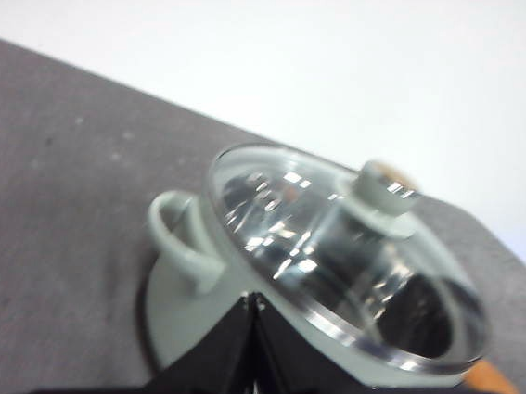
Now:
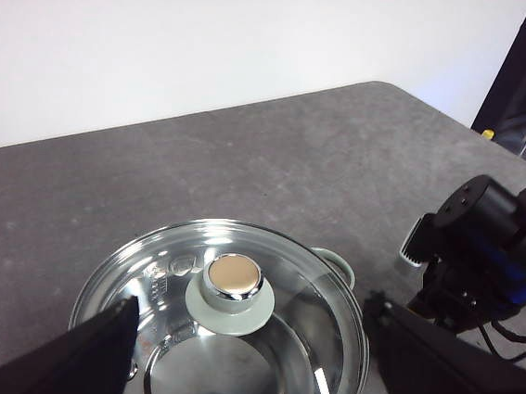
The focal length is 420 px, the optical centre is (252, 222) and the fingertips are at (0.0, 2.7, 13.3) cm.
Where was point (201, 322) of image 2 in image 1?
[347, 199]
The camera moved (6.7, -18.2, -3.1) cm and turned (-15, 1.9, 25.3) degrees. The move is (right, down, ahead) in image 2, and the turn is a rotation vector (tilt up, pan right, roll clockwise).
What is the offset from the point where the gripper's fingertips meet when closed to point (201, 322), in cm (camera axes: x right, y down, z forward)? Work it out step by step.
In image 1: (347, 199)
Lens distortion: small
Corrected for the turn = (347, 199) rotated by (15, -1.9, -25.3) degrees = (293, 50)
Shift in y = 50 - 322 = -272 px
Pixels from centre = 50 - 222 = -172 px
Depth = (focal length × move down - pixels from centre × move ahead) / shift = (420 × (-18.2) - (-172) × (-3.1)) / (-272) = (-7644 - 533.2) / (-272) = -8177.2 / (-272) = 30.1 cm
Right of the camera = (x - centre x) × depth / focal length = (201 - 252) × 30.1 / 420 = -3.7 cm
Down from the camera = (y - centre y) × depth / focal length = (322 - 222) × 30.1 / 420 = 7.2 cm
Offset = (right, down, depth) - fingertips = (-3.7, 7.2, 30.1) - (0.0, 2.7, 13.3) = (-3.7, 4.5, 16.8) cm
Would the fingertips close on that exact spot? no
